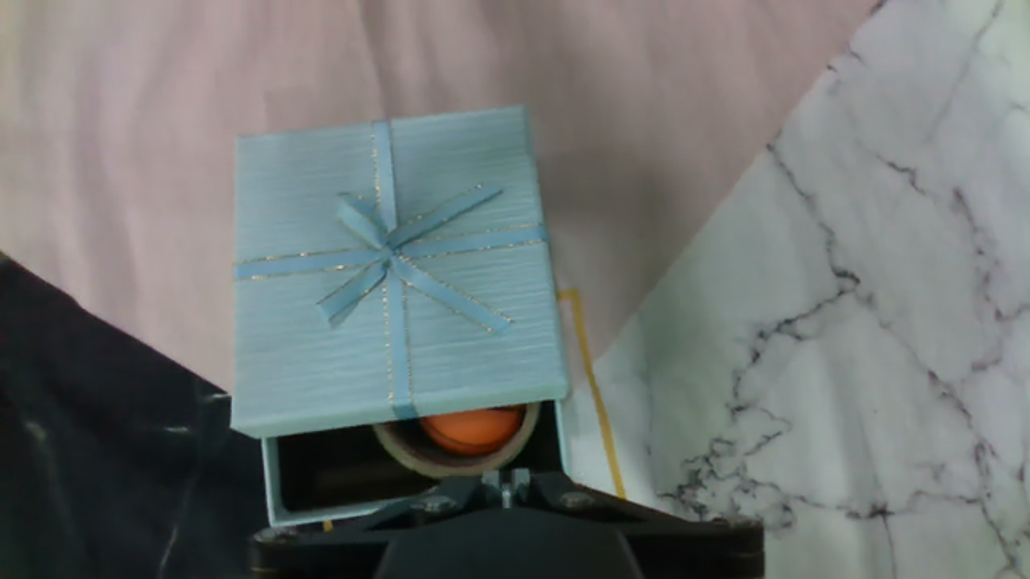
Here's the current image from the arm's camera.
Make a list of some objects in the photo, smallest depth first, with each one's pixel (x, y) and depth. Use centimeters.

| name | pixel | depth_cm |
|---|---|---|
| light blue gift box | [396, 269] | 35.4 |
| beige tape roll | [404, 441] | 36.9 |
| orange ball | [478, 433] | 37.7 |
| pink cloth | [119, 119] | 43.1 |

